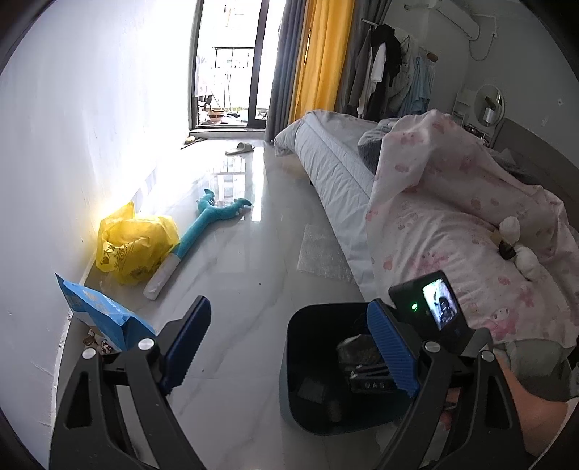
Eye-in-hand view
point column 107, row 205 or point column 377, row 214 farther away: point column 107, row 205
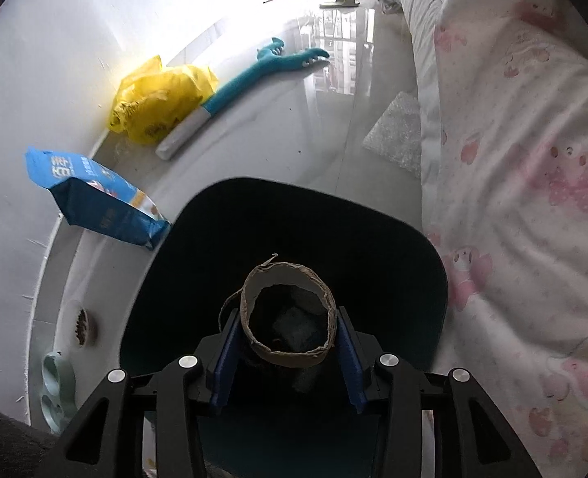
point column 122, row 367 or point column 448, row 380 farther away: point column 122, row 367
